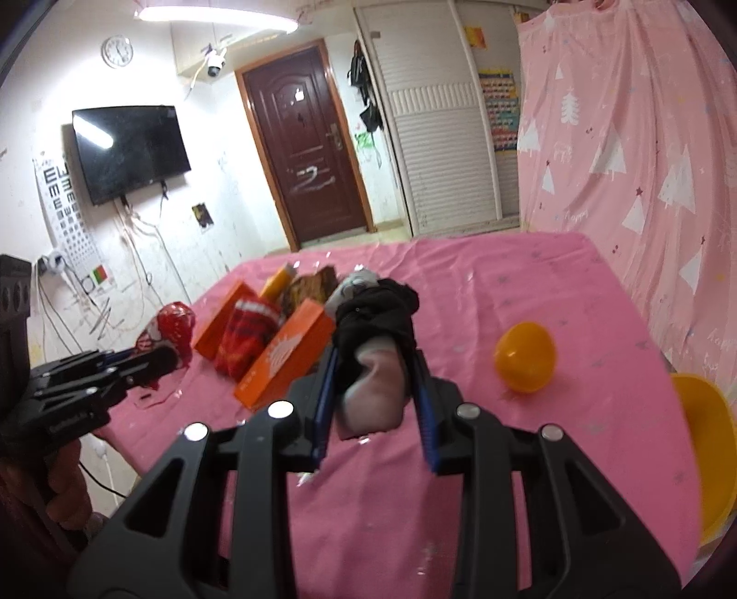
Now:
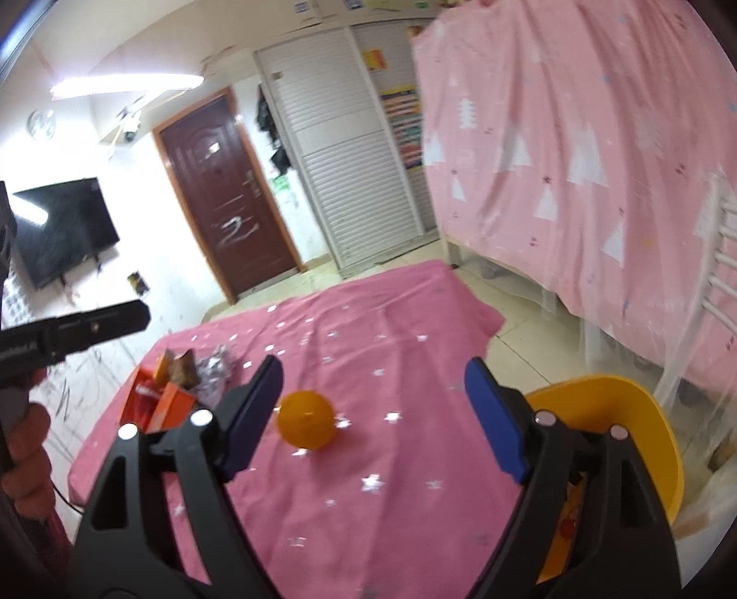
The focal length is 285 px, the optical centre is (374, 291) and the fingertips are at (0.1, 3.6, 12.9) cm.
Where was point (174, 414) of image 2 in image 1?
[313, 340]
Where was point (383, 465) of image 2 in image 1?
[605, 406]
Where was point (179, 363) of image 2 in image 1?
[314, 280]
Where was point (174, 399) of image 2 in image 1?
[318, 320]
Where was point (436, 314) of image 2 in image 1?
[604, 280]
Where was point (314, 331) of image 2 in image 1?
[474, 273]
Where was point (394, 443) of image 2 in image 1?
[609, 388]
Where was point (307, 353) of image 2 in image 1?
[477, 293]
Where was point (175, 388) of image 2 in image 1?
[318, 307]
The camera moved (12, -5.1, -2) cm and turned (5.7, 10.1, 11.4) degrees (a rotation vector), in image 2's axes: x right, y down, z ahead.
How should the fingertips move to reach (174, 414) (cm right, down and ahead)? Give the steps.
In image 1: (313, 340)
Lens distortion: too large to triangulate
Depth by eye ≈ 19.6 cm
Right of the camera ≈ -18.4 cm
Down from the camera ≈ 11.3 cm
From the fingertips = (right, down, depth) - fingertips = (-18.4, 11.3, 19.6) - (0.1, 3.6, 12.9) = (-18.5, 7.7, 6.7) cm
Would closing now pinch that exact spot? no
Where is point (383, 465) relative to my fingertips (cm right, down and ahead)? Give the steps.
In image 1: (605, 406)
Lens distortion: too large to triangulate
Depth by eye ≈ 15.1 cm
Right of the camera ≈ 0.6 cm
Down from the camera ≈ 10.7 cm
From the fingertips = (right, down, depth) - fingertips = (0.6, 10.7, 15.1) - (0.1, 3.6, 12.9) = (0.5, 7.1, 2.2) cm
Would closing now pinch that exact spot? no
